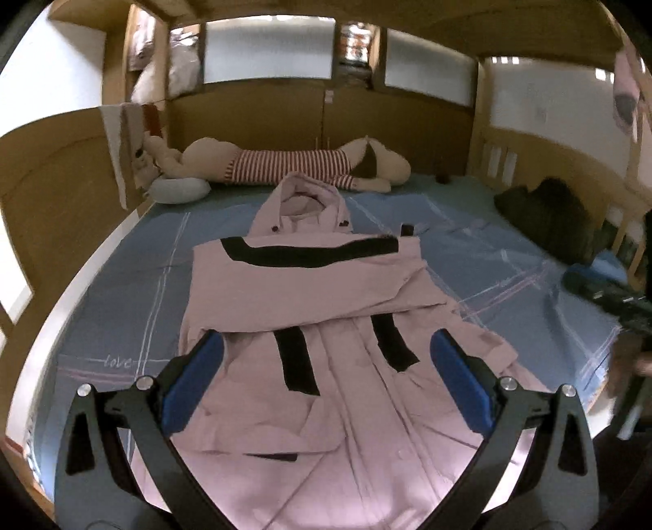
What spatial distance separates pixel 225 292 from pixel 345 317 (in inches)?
7.88

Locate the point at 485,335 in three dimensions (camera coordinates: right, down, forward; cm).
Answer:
(26.1, 12.3, 33.7)

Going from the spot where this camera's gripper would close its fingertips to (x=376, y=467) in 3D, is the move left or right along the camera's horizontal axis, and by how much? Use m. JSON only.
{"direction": "right", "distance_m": 0.056}

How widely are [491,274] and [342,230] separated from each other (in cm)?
41.9

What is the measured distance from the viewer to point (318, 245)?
0.477 metres

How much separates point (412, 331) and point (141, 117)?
1172 mm

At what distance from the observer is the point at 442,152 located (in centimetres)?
143.7

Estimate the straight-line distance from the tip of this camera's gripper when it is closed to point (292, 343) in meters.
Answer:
0.247

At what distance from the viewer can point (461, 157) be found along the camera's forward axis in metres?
1.482

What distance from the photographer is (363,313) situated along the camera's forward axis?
15.87 inches

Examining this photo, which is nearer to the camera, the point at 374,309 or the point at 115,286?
the point at 374,309

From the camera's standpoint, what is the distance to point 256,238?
0.474 metres

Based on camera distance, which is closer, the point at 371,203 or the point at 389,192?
the point at 371,203

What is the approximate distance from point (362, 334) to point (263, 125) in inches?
46.41

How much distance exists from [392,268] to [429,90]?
143.1 cm

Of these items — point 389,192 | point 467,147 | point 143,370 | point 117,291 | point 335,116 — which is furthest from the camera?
point 467,147

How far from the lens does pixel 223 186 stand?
1055 mm

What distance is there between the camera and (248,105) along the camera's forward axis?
107.0cm

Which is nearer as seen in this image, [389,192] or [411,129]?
[389,192]

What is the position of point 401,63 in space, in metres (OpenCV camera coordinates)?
(0.444, -1.160, 1.103)

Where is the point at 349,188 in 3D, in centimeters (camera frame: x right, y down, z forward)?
(9.7, -29.9, 102.6)

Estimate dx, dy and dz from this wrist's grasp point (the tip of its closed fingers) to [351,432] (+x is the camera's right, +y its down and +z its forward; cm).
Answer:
(2.9, 16.4, 10.8)

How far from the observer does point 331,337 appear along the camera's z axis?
1.236ft

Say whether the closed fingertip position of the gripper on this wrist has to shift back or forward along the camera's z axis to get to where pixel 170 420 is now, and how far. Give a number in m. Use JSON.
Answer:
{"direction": "back", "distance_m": 0.073}

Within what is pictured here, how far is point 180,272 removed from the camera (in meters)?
0.519

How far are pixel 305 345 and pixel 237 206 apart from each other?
25.56 inches

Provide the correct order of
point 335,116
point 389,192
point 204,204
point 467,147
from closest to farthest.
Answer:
point 204,204
point 389,192
point 335,116
point 467,147
